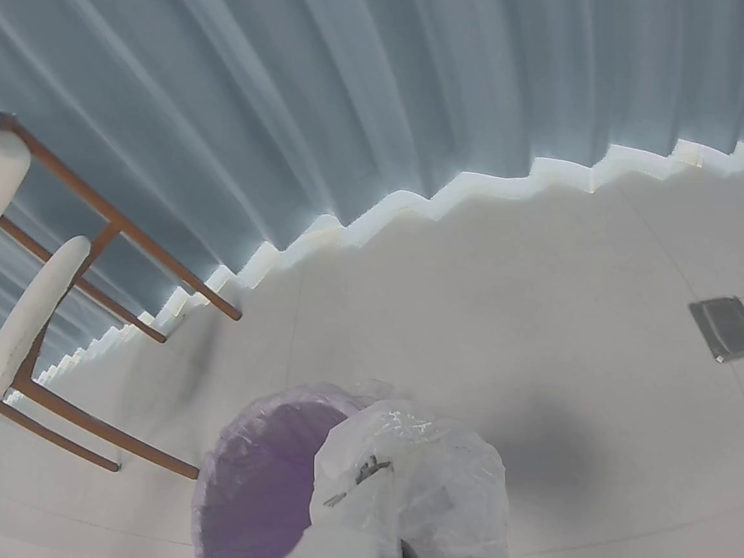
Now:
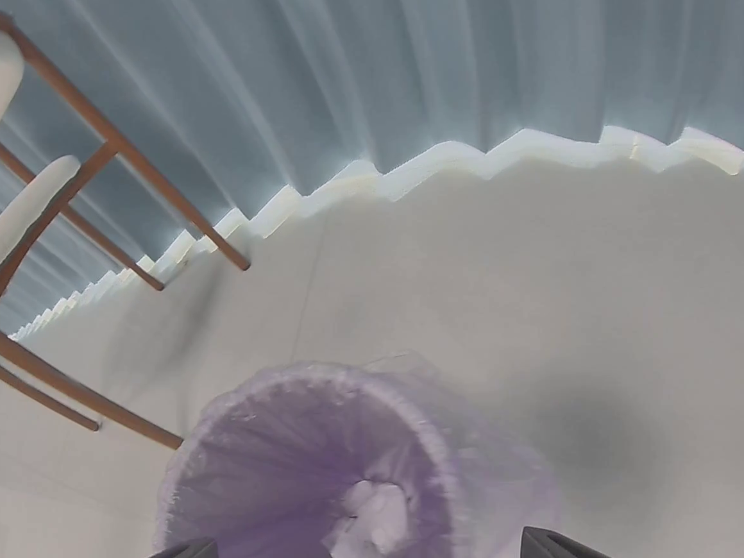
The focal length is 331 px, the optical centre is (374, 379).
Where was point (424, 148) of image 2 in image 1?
[379, 199]
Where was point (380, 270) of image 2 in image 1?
[350, 311]
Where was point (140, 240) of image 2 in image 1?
[140, 298]
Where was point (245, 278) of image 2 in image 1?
[238, 326]
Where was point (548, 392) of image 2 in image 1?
[491, 395]
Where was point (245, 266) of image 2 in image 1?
[237, 316]
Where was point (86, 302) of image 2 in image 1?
[91, 357]
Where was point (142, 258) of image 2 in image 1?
[142, 314]
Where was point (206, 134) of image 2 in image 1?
[192, 205]
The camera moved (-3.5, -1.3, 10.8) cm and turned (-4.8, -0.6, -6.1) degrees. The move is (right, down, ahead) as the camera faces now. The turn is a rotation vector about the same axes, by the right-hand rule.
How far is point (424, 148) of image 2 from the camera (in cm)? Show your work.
Same point in image 1: (379, 199)
Lens distortion: too large to triangulate
Estimated depth ≈ 64.0 cm
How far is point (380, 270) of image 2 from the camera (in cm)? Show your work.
Same point in image 1: (350, 311)
Lens distortion: small
Without the rotation = (350, 311) rotated by (4.8, 0.6, 6.1) degrees = (362, 280)
Shift in x = 362 − 380 = -18 px
Pixels from centre = 362 − 374 = -12 px
Depth = (focal length × move right − pixels from centre × move ahead) ÷ shift = (331 × (-3.5) − (-12) × 10.8) ÷ (-18) = (-1158.5 − (-129.6)) ÷ (-18) = -1028.9 ÷ (-18) = 57.2 cm
